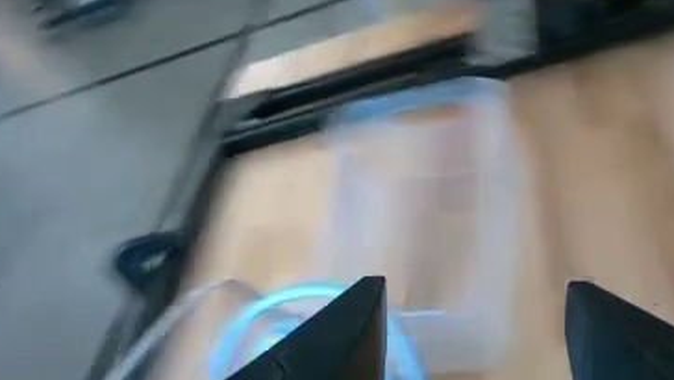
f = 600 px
What is the Euclidean distance between the surface at (17, 95) and the surface at (549, 23)? Tell me briefly.
Answer:
About 3946mm apart.
what's the real distance the surface at (95, 49) to the surface at (580, 102)
Tell me briefly.
Answer:
Best guess: 3792mm.
Along the viewing direction, how far away is the surface at (373, 165)? Tell me briefly.
Answer:
Somewhere near 538mm.
